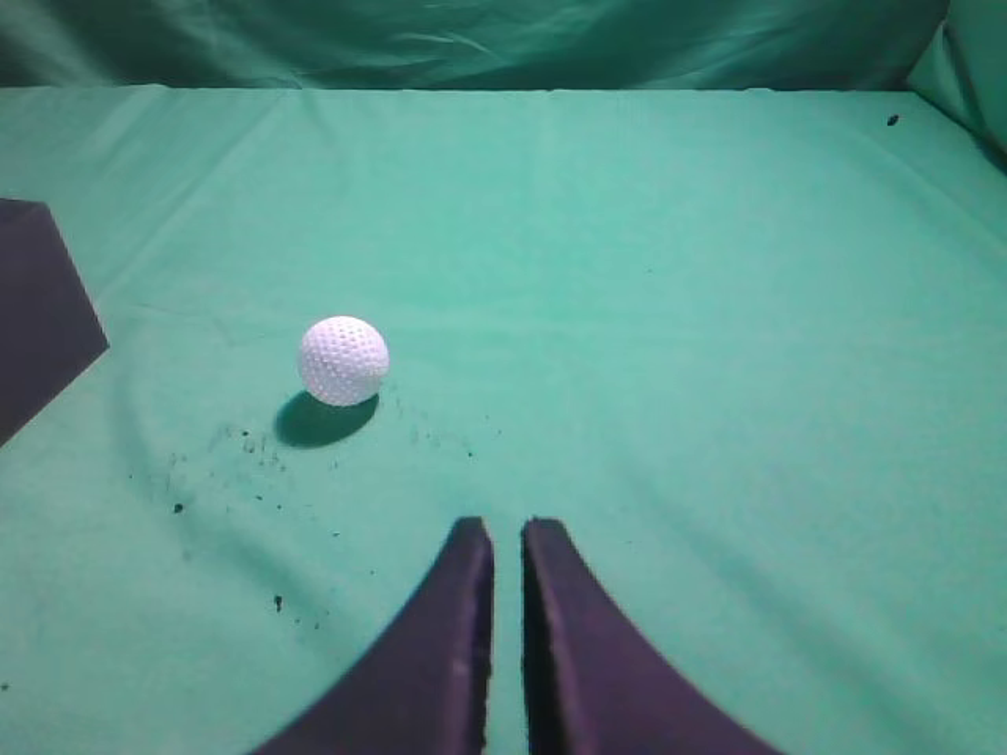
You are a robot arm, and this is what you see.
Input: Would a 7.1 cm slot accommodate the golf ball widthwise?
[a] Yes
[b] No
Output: a
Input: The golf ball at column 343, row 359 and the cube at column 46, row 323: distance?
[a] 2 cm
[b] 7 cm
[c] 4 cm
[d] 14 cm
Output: d
